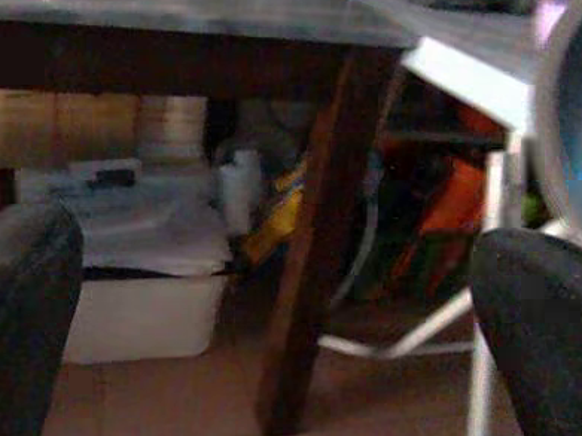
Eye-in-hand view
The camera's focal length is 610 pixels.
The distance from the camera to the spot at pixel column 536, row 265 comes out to 9 cm.
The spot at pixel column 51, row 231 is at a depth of 8 cm.
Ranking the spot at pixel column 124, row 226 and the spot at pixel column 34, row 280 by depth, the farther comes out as the spot at pixel column 124, row 226.
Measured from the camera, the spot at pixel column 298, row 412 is 102 cm away.
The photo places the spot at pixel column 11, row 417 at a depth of 7 cm.
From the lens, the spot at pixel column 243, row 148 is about 124 cm away.
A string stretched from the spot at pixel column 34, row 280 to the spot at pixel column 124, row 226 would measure 99 cm.
